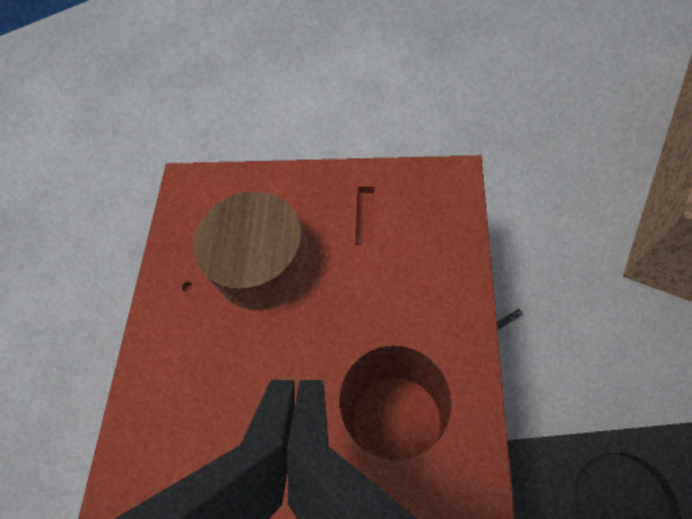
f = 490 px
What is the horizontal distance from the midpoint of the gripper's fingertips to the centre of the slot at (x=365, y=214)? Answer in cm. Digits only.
8
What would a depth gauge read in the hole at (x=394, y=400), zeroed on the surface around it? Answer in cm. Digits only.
5
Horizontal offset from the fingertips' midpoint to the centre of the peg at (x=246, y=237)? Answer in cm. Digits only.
7
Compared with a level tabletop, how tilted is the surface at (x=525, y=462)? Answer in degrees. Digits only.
0
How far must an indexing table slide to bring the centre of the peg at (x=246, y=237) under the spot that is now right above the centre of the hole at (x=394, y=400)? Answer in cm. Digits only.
7
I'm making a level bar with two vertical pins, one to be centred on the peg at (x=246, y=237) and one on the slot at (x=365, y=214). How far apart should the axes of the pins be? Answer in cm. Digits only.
5
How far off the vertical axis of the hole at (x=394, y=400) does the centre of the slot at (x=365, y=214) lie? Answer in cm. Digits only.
7
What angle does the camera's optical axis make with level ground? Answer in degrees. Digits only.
64
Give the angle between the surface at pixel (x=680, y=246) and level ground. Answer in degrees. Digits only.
90
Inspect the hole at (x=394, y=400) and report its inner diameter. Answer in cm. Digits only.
4
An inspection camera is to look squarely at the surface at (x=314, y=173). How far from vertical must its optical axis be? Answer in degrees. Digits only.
0
